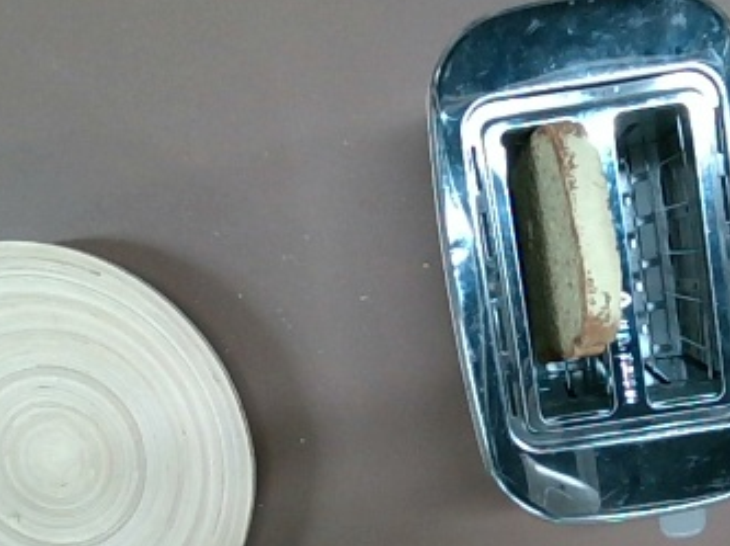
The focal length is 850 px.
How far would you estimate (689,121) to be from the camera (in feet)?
1.260

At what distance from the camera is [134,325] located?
587mm

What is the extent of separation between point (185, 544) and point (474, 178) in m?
0.346

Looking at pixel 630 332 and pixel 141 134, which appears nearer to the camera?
pixel 630 332

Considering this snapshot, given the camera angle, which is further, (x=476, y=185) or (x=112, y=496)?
(x=112, y=496)

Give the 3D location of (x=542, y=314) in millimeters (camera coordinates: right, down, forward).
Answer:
(87, 20, 409)

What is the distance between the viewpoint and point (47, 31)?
2.063 ft

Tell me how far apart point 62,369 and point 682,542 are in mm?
444

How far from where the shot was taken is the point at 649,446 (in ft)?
1.256

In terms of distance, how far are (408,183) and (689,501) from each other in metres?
0.291

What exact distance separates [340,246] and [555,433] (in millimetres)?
244

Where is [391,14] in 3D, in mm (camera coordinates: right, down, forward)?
(20, -169, 585)

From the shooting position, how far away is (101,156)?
2.046 feet

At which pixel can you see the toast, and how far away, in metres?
[571,237], 0.360 metres

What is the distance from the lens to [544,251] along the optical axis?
0.397 metres

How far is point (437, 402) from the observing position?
1.908 ft

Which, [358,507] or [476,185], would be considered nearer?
[476,185]

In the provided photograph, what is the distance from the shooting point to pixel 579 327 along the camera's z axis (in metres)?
0.364
